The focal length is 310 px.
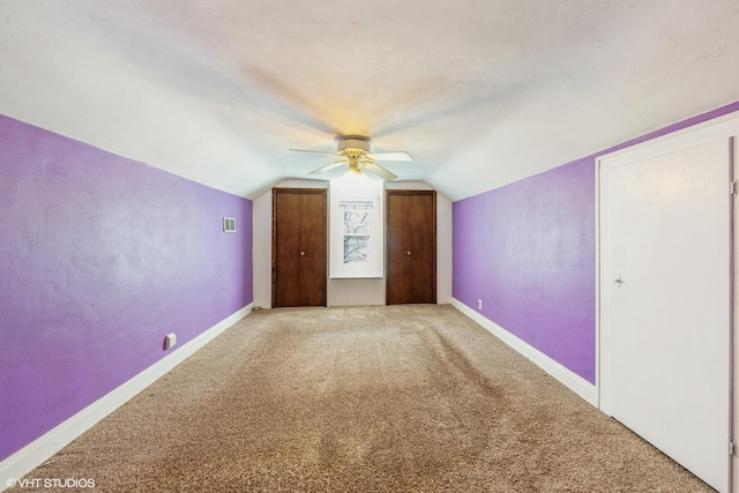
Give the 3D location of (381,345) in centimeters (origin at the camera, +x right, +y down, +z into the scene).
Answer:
(14, 115, 356)

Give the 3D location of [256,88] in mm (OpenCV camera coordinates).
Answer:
(-717, -1008, 1967)

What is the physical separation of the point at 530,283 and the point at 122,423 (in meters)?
3.62

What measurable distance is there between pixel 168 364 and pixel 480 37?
3466mm

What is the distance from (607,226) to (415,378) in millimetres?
1909

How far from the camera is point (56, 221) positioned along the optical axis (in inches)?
70.5

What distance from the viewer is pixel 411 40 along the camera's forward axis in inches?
58.9

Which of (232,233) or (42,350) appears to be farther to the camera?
(232,233)

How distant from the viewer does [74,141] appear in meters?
1.90

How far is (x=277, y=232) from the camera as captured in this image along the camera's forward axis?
17.6 ft

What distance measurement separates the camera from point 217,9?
4.15ft

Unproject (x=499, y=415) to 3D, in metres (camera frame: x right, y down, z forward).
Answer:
(0.90, 1.17, 2.14)

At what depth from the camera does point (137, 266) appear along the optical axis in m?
2.47

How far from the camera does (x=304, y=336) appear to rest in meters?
3.90

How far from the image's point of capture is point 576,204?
8.29 feet

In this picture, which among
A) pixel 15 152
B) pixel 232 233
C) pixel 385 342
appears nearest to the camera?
pixel 15 152

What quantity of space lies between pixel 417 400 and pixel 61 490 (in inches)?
80.7

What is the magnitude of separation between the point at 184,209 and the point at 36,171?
1.50 metres

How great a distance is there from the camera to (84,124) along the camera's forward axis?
1847mm

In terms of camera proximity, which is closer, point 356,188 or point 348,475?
point 348,475

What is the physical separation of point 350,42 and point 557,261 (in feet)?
8.14

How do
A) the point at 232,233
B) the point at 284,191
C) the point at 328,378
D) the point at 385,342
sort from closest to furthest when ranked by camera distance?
the point at 328,378 < the point at 385,342 < the point at 232,233 < the point at 284,191

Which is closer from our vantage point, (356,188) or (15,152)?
(15,152)
